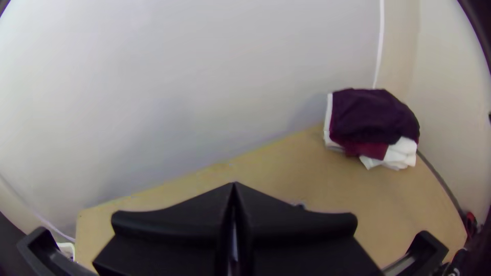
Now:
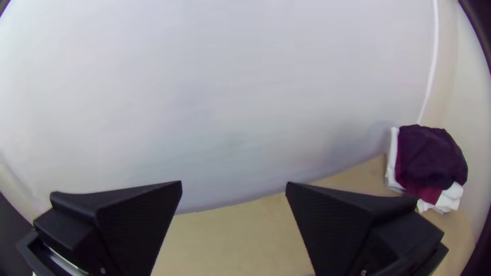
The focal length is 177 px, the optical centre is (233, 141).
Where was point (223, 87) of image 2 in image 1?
[163, 81]
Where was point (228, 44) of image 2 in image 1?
[161, 50]
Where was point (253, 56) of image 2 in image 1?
[181, 55]
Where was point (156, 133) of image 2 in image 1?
[120, 123]
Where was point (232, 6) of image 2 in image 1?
[160, 22]
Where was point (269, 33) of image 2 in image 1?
[191, 35]
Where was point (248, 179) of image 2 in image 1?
[199, 153]
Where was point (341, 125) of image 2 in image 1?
[275, 99]
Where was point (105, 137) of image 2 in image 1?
[84, 132]
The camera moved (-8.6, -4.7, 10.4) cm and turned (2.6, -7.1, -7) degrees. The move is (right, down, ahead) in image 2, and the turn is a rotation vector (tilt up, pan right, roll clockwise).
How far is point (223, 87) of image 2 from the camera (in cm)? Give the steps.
Match in image 1: (163, 81)
Lens distortion: too large to triangulate
Estimated depth ≈ 31.2 cm
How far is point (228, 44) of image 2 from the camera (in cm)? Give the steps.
Match in image 1: (161, 50)
Lens distortion: too large to triangulate
Estimated depth ≈ 26.3 cm
